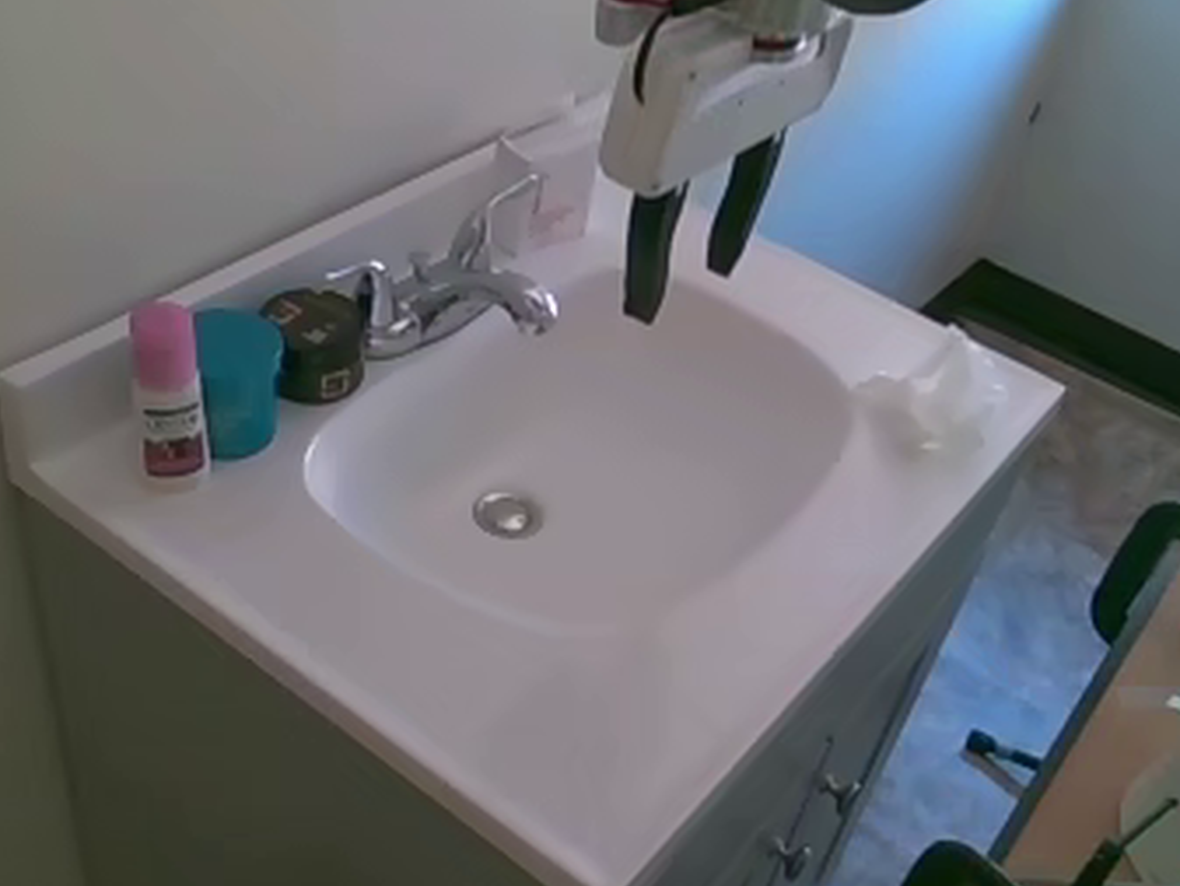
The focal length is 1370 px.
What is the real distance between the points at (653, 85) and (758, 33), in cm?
7.4
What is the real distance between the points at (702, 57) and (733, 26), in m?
0.041
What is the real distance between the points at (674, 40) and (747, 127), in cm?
9.6
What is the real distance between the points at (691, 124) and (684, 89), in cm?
2.7
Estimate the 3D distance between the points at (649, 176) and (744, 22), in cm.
8.9
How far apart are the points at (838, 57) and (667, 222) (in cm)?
15.8
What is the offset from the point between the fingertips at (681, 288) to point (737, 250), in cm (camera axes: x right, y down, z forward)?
3.5, -2.6, 1.3
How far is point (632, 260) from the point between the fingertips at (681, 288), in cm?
6.3
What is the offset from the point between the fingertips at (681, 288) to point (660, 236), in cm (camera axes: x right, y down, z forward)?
-1.8, -1.5, -7.8
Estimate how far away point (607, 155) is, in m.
0.689
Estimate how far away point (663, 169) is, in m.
0.686
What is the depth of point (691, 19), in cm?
66.7
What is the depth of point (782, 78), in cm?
74.8
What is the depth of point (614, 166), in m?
0.690
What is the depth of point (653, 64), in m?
0.656
